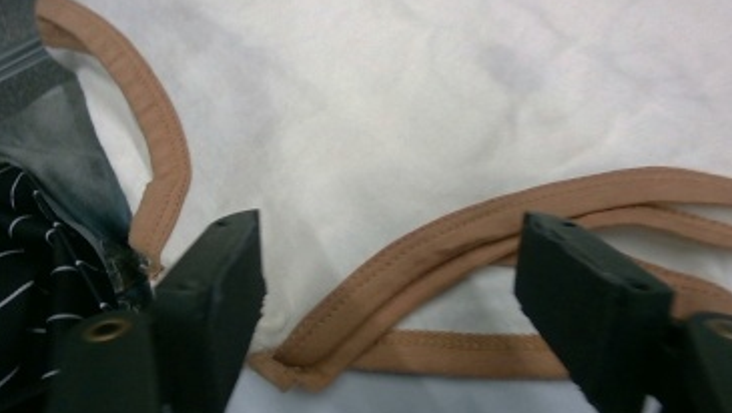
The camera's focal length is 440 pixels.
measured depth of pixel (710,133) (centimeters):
13.7
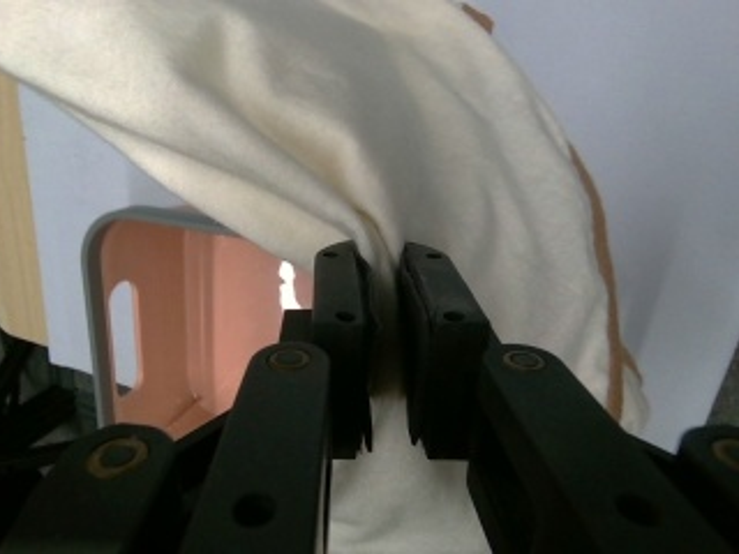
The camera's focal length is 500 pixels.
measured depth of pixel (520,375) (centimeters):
7.3
